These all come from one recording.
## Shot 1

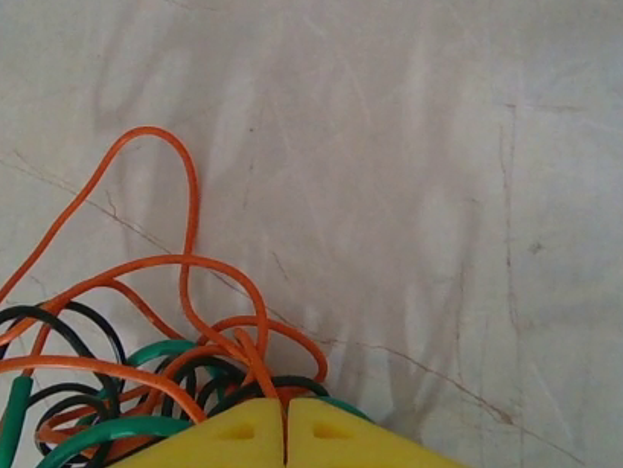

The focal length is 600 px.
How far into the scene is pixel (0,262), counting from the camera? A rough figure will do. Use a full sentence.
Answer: The camera depth at pixel (0,262) is 15 centimetres.
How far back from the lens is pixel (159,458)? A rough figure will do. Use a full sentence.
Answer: From where the picture was taken, pixel (159,458) is about 7 centimetres away.
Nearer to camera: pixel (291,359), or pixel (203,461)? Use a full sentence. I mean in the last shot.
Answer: Out of pixel (291,359) and pixel (203,461), closest to the camera is pixel (203,461).
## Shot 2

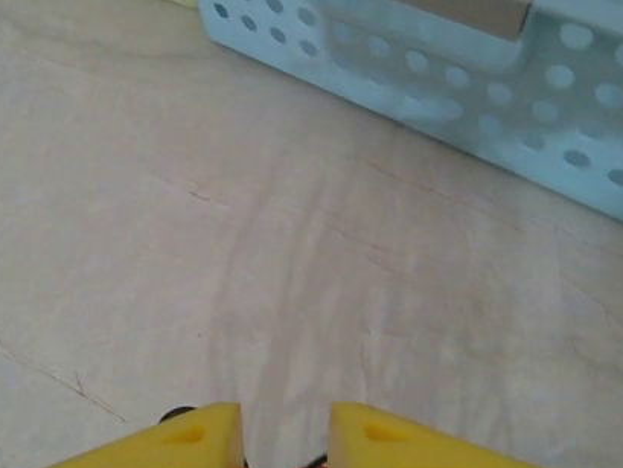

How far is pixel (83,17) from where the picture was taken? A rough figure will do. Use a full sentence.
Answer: Pixel (83,17) lies at roughly 28 centimetres from the camera.
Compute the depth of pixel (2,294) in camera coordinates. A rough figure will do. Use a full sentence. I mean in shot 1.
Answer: Seen from the camera, pixel (2,294) lies at a depth of 15 centimetres.
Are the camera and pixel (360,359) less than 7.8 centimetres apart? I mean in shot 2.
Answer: Nope.
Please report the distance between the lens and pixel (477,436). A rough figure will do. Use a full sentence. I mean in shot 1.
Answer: The distance between the lens and pixel (477,436) is 11 centimetres.
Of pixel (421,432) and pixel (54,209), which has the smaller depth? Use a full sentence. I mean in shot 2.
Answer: Comparing pixel (421,432) with pixel (54,209), the nearer to the camera is pixel (421,432).
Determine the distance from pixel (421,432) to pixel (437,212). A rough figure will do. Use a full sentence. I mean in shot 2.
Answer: Between pixel (421,432) and pixel (437,212), the distance is 14 centimetres.
